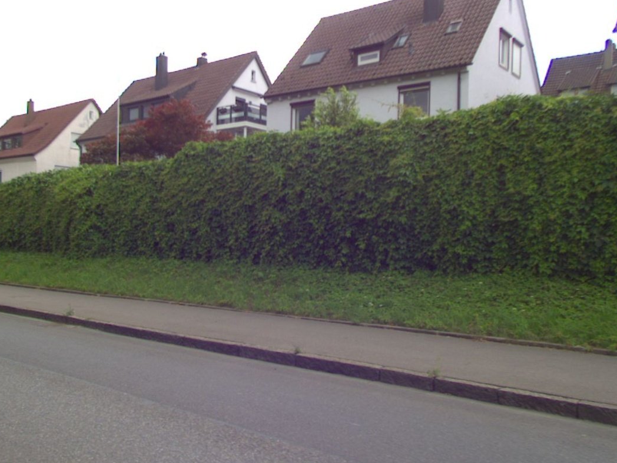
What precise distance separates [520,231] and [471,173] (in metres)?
1.32

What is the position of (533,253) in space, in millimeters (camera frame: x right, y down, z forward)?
(3780, 356, 10367)

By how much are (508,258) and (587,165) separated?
1940 mm

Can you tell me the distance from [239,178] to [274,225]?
5.18 ft

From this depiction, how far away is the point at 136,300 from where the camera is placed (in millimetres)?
13343

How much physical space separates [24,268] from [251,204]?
934 cm

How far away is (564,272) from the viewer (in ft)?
33.2

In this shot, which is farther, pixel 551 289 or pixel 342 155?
pixel 342 155

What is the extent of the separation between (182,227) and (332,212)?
4831mm

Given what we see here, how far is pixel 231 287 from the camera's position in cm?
1309

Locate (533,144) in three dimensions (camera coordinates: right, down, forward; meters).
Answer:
(3.83, -1.45, 10.48)

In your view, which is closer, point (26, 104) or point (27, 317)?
point (27, 317)

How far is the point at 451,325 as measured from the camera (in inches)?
363

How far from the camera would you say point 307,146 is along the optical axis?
43.6 feet

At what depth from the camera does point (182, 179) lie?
1567 cm

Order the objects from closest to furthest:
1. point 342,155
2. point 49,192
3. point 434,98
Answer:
1. point 342,155
2. point 49,192
3. point 434,98

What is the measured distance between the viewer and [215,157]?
15.2 meters

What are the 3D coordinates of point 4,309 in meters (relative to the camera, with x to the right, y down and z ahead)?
(-6.61, 1.65, 12.24)

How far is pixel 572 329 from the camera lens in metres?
8.35

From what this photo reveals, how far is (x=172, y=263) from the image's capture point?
51.2 ft

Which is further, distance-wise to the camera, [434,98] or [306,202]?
[434,98]

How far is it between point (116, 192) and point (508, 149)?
11.5 meters

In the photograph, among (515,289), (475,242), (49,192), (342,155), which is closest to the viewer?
(515,289)
